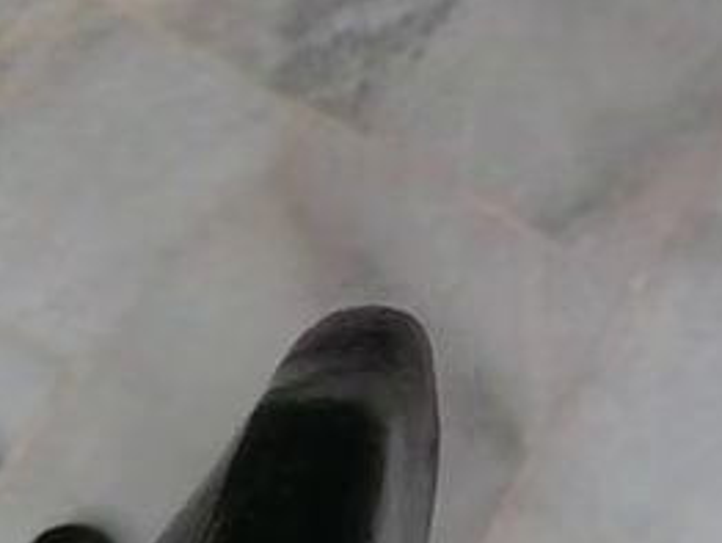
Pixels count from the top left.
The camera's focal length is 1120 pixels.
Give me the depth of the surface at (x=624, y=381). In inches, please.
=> 26.6 inches
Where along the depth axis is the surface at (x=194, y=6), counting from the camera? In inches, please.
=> 31.7 inches
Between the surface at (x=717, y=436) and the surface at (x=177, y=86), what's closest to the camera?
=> the surface at (x=717, y=436)
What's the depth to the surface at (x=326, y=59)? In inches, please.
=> 30.4 inches
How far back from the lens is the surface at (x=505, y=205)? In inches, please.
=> 28.3 inches
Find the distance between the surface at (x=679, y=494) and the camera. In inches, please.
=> 25.8 inches
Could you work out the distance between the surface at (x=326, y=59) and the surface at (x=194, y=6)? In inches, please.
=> 4.2 inches
